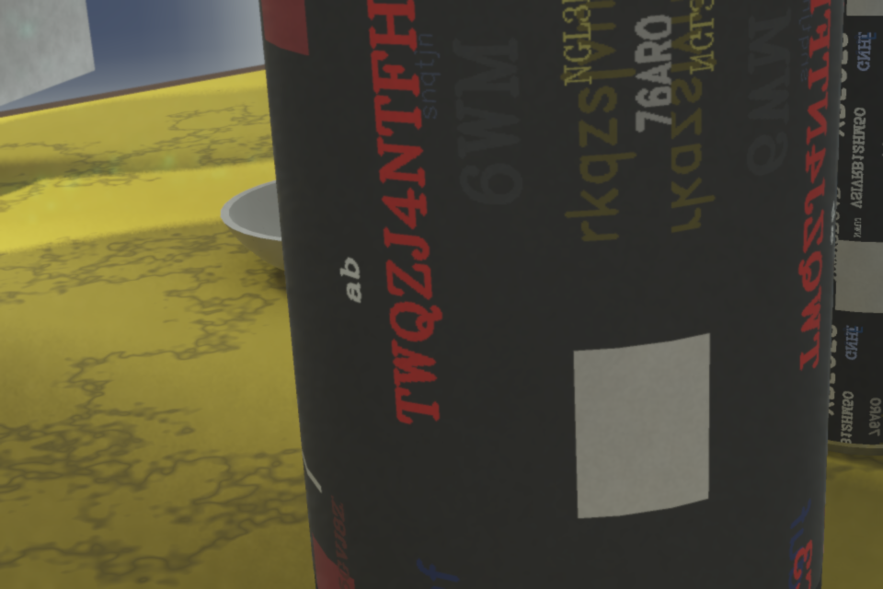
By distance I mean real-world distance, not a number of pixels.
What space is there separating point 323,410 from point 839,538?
0.515 ft

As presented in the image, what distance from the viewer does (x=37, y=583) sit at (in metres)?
0.332

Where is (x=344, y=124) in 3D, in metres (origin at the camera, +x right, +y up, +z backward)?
(-0.013, 0.023, -0.199)

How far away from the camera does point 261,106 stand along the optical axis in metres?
0.806

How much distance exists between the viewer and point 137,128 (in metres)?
0.771

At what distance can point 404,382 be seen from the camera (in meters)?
0.207

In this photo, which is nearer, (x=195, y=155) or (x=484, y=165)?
(x=484, y=165)

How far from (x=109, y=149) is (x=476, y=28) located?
572 millimetres

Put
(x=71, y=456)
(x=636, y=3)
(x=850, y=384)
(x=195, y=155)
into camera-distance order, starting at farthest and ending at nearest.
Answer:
(x=195, y=155) → (x=71, y=456) → (x=850, y=384) → (x=636, y=3)

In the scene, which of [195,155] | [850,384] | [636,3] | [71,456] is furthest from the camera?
[195,155]

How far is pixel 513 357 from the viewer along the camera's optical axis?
19.9cm

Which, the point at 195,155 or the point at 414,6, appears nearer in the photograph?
the point at 414,6

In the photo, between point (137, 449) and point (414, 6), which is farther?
point (137, 449)

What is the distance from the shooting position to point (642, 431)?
0.664 feet

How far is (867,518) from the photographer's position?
13.35 inches

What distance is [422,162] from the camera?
0.193m

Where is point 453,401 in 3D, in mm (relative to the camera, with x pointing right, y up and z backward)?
(2, -15, -204)

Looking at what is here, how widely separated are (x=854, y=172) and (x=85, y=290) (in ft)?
0.955

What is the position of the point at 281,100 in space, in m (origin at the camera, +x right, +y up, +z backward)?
(-0.023, 0.028, -0.212)

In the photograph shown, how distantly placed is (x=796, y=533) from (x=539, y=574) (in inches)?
1.71

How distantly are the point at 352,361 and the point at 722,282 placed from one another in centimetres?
5.4

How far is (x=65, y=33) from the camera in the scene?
539.2 cm

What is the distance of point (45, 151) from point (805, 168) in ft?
1.924
